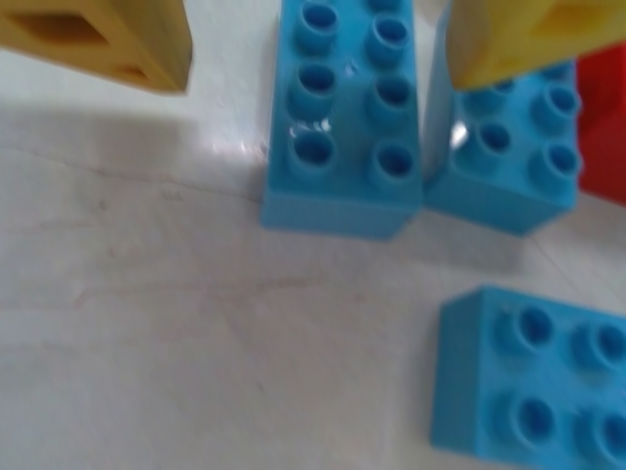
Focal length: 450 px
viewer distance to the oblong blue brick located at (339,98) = 9cm
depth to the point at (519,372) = 8cm
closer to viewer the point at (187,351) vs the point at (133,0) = The point at (133,0)
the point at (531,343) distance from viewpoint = 8cm
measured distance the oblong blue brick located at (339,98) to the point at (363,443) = 7cm
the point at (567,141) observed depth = 10cm
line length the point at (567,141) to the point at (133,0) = 9cm
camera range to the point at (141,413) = 9cm
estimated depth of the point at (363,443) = 9cm
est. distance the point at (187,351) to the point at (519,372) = 6cm
